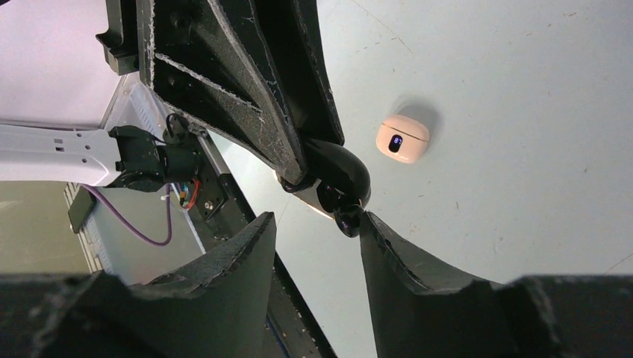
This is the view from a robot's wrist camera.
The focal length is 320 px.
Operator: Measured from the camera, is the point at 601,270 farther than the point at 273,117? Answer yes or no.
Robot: Yes.
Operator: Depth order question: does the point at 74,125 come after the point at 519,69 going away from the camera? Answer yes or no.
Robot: Yes.
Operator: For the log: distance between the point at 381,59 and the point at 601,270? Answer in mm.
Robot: 286 mm.
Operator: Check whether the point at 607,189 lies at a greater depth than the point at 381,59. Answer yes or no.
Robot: No.
